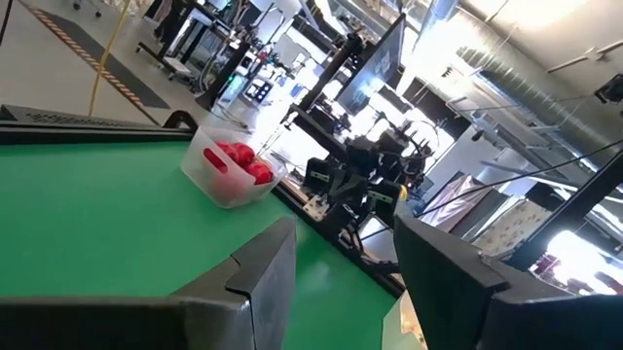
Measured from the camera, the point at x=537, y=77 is 3.62 m away.
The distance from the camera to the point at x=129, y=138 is 0.52 m.
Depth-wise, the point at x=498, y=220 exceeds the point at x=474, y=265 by 4.25 m.
